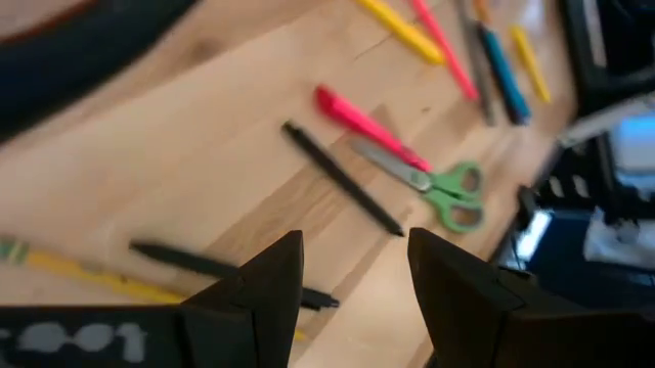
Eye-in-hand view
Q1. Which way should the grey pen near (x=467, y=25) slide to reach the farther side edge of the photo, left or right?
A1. left

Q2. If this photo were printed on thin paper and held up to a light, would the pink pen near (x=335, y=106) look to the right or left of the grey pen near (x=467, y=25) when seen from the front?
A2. left

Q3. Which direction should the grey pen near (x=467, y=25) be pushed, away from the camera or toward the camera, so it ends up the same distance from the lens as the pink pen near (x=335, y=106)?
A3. toward the camera

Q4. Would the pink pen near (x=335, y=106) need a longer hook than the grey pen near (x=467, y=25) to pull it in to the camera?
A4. no

